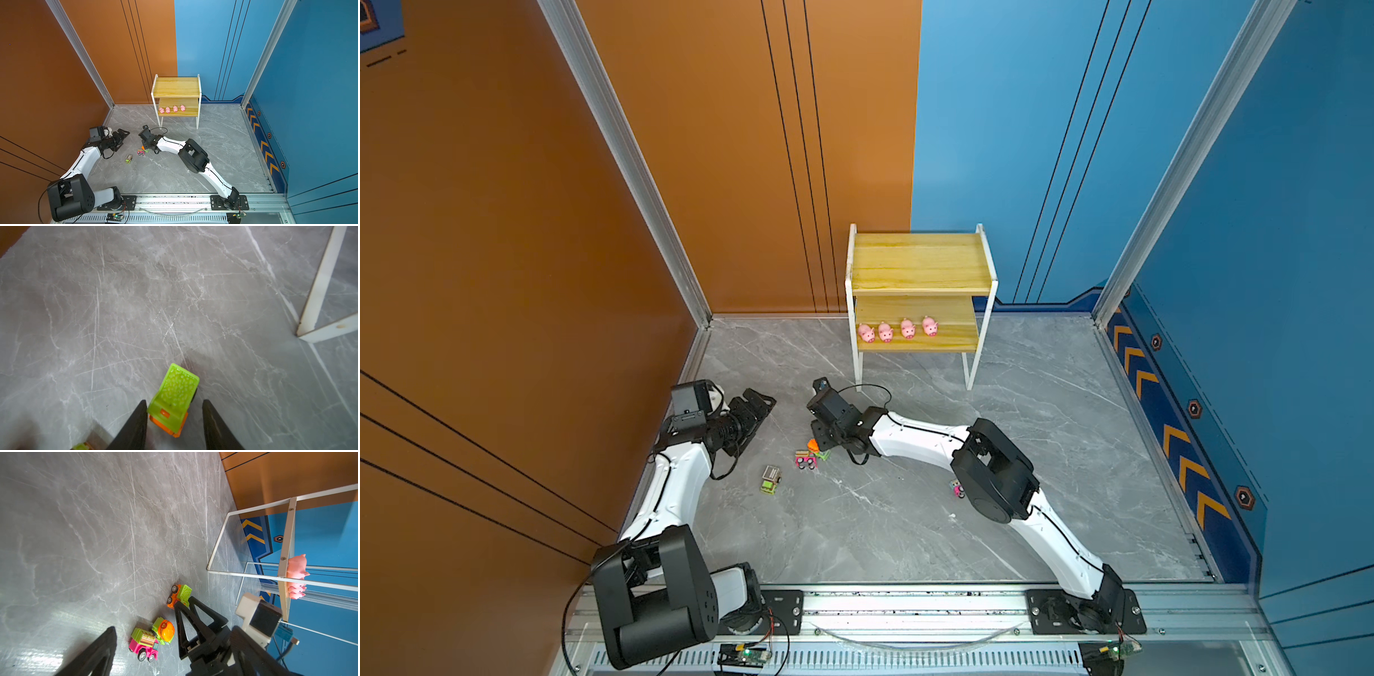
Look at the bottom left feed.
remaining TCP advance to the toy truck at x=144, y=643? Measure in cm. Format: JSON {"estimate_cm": 6}
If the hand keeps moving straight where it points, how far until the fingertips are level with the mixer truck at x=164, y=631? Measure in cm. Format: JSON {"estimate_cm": 7}
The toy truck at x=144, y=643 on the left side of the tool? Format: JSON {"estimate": true}
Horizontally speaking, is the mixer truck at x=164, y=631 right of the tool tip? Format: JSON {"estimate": false}
